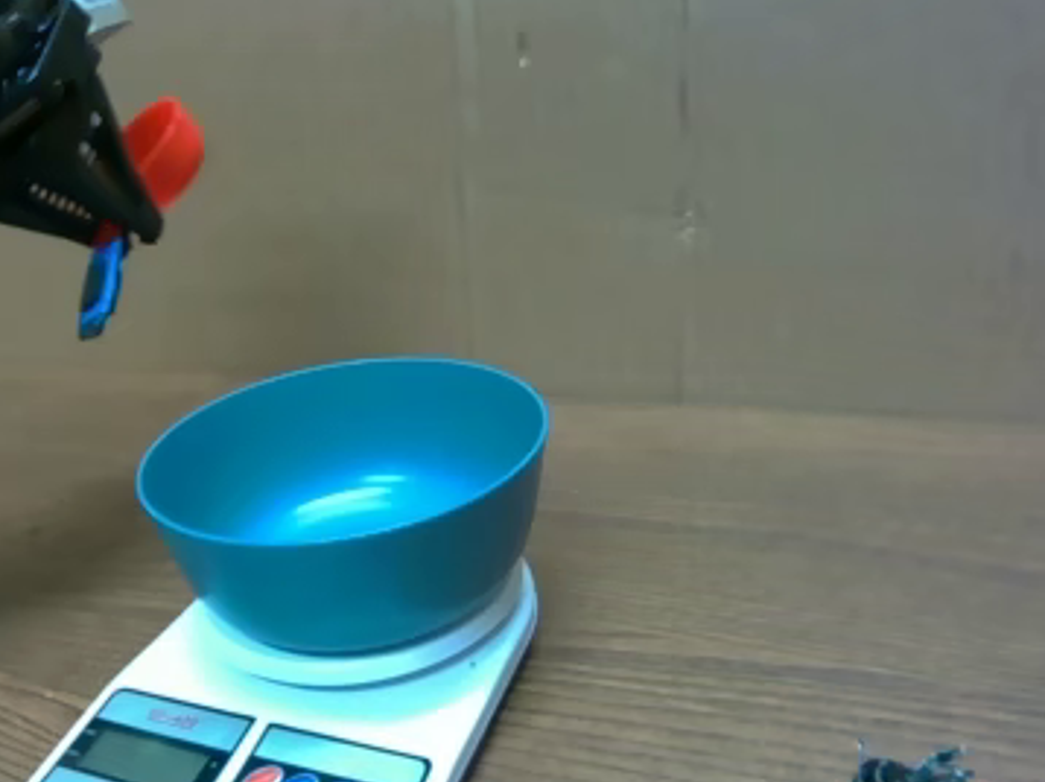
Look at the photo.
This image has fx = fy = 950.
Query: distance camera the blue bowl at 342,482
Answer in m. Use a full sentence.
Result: The blue bowl at 342,482 lies at roughly 0.467 m from the camera.
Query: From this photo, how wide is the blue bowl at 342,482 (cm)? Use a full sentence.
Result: The blue bowl at 342,482 has a width of 15.4 cm.
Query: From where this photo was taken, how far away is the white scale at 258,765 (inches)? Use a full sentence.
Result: From the lens, the white scale at 258,765 is about 13.5 in away.
